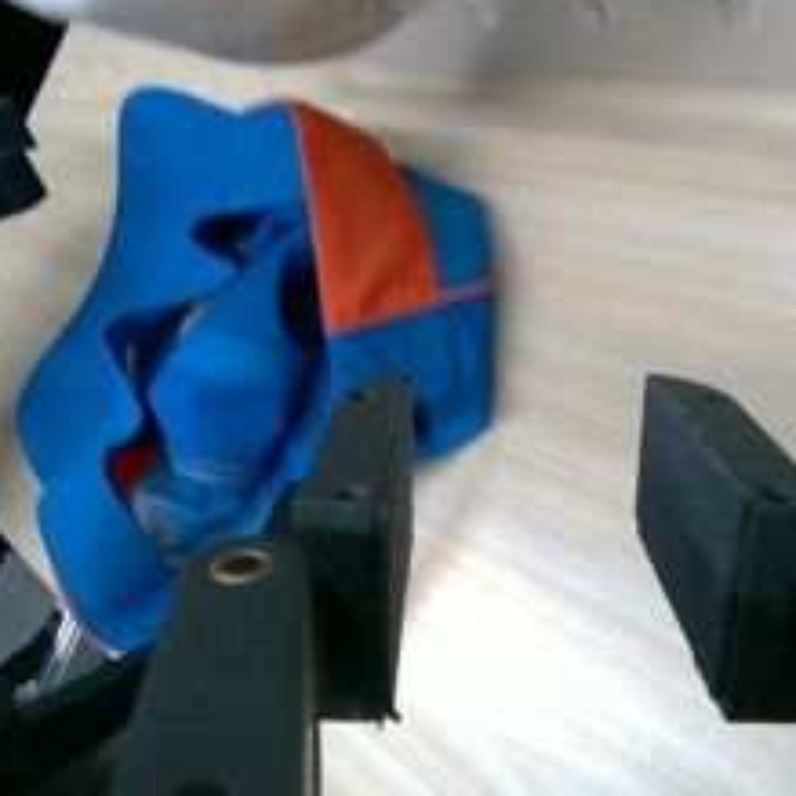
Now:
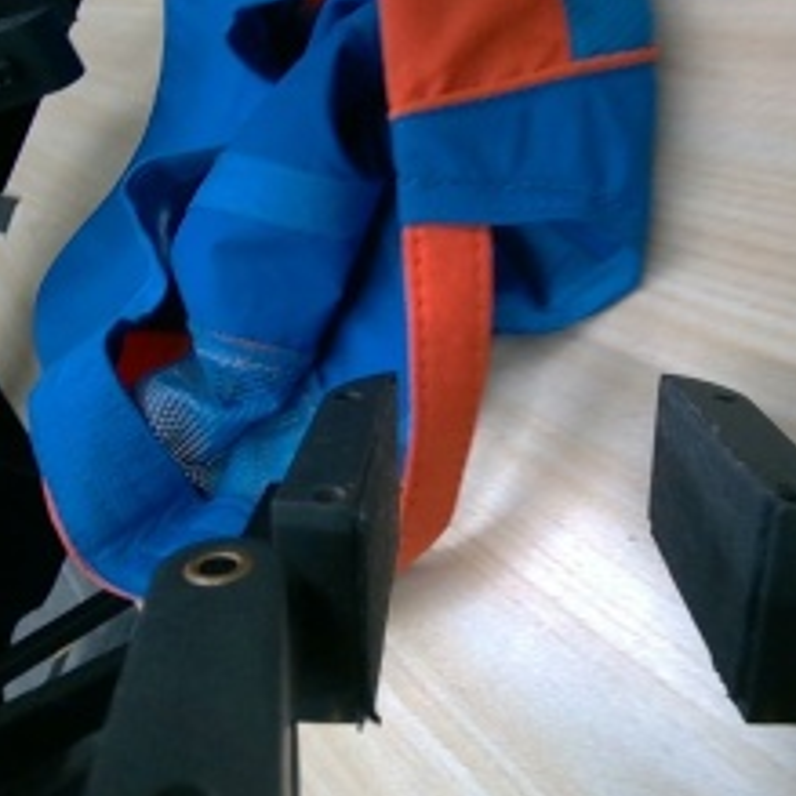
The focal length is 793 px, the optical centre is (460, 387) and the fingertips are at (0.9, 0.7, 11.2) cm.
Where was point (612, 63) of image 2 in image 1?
[464, 293]
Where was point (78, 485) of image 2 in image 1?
[84, 573]
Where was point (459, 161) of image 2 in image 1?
[371, 360]
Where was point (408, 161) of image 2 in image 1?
[338, 359]
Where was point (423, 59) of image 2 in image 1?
[345, 293]
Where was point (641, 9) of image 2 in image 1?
[483, 249]
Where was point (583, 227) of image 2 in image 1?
[448, 396]
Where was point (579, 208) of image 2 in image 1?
[446, 386]
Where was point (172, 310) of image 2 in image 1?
[149, 433]
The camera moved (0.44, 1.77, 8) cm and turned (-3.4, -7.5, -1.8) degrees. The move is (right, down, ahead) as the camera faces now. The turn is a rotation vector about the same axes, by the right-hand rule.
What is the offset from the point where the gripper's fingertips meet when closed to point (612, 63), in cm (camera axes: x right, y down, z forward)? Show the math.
Match in image 1: (464, 293)
Lens distortion: small
Corrected for the turn = (464, 293) rotated by (3.4, 7.5, 1.8) degrees = (573, 246)
Parallax in y = 246 - 63 = 183 px
Pixels from centre = 246 - 387 = -141 px
Depth = (focal length * move down - pixels from centre * move ahead) / parallax = (793 * 1.77 - (-141) * 8) / 183 = (1403.61 - (-1128)) / 183 = 2531.61 / 183 = 13.8 cm
Right of the camera = (x - centre x) * depth / focal length = (612 - 460) * 13.8 / 793 = 2.6 cm
Down from the camera = (y - centre y) * depth / focal length = (63 - 387) * 13.8 / 793 = -5.6 cm
Offset = (right, down, depth) - fingertips = (2.6, -5.6, 13.8) - (0.9, 0.7, 11.2) = (1.7, -6.3, 2.6) cm
Between the fingers? no
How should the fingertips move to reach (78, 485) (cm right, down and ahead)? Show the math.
Match in image 1: (84, 573)
Lens distortion: small
Corrected for the turn = (84, 573) rotated by (3.4, 7.5, 1.8) degrees = (203, 506)
Parallax in x = 203 - 78 = 125 px
Pixels from centre = 203 - 460 = -257 px
Depth = (focal length * move right - pixels from centre * move ahead) / parallax = (793 * 0.44 - (-257) * 8) / 125 = (348.92 - (-2056)) / 125 = 2404.92 / 125 = 19.2 cm
Right of the camera = (x - centre x) * depth / focal length = (78 - 460) * 19.2 / 793 = -9.2 cm
Down from the camera = (y - centre y) * depth / focal length = (485 - 387) * 19.2 / 793 = 2.4 cm
Offset = (right, down, depth) - fingertips = (-9.2, 2.4, 19.2) - (0.9, 0.7, 11.2) = (-10.1, 1.7, 8.0) cm
Between the fingers? no
